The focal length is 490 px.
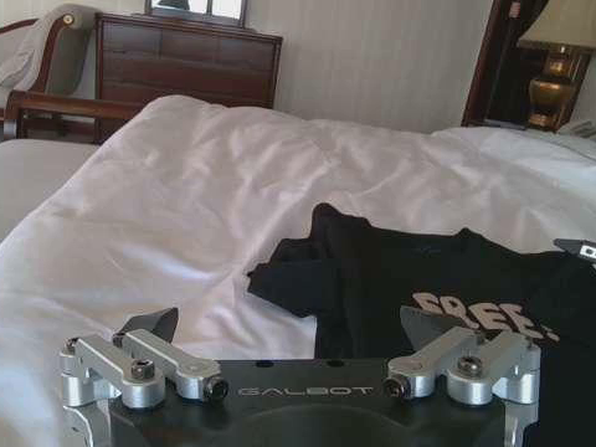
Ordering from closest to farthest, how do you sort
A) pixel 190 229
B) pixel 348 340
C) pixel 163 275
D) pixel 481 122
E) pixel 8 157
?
pixel 348 340, pixel 163 275, pixel 190 229, pixel 8 157, pixel 481 122

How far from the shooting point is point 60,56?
8.957 feet

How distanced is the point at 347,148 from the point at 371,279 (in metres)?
0.80

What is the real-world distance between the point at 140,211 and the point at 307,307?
29.1 cm

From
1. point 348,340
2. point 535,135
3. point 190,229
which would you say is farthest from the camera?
point 535,135

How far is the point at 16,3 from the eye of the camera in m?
3.12

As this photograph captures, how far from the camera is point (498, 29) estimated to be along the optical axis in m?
3.52

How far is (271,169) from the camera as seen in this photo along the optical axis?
992 millimetres

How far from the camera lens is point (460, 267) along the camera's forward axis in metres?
0.68

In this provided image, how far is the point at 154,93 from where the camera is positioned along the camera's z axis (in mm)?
3042

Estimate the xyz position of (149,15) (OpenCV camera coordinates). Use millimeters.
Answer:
(-1012, -1420, 3222)

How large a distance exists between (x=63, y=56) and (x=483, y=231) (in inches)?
108.85

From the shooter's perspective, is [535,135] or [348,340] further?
[535,135]

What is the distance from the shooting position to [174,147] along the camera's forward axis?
1026mm

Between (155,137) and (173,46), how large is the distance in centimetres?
215.2

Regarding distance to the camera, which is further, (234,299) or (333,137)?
(333,137)

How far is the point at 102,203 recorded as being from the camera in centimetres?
63.9

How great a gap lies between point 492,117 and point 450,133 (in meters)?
2.09

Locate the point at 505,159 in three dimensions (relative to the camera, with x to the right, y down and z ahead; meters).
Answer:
(0.634, -0.197, 1.536)

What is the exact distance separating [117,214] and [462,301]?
0.44 m

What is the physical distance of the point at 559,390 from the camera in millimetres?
465

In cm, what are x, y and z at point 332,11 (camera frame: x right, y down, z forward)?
(24.3, -151.5, 346.7)
